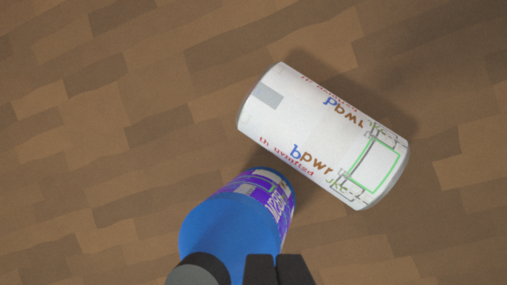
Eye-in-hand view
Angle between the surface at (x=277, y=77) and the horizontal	39 deg
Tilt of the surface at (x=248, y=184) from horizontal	90 deg
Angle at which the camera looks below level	75 deg
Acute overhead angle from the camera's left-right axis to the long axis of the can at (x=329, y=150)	33 deg
